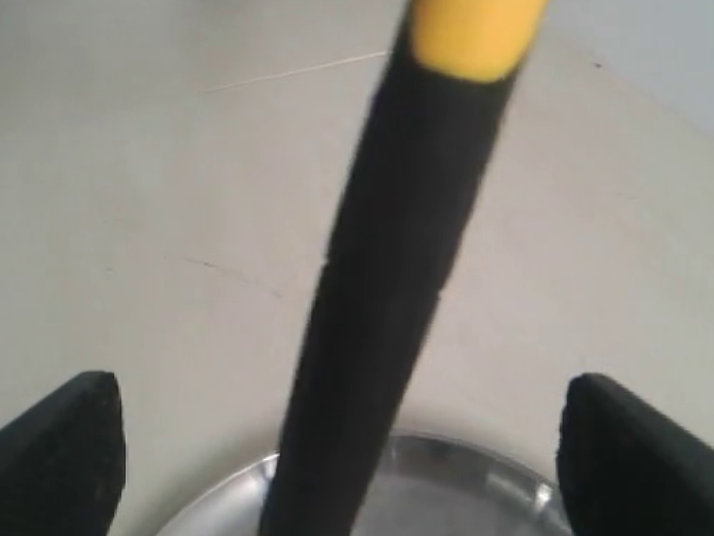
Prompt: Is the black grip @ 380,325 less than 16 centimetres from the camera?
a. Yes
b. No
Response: a

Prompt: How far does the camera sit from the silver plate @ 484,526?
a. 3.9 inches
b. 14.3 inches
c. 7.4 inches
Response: b

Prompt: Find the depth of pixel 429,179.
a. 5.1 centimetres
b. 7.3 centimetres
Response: b

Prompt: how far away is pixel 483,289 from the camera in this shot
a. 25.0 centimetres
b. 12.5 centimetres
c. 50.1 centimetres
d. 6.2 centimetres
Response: c

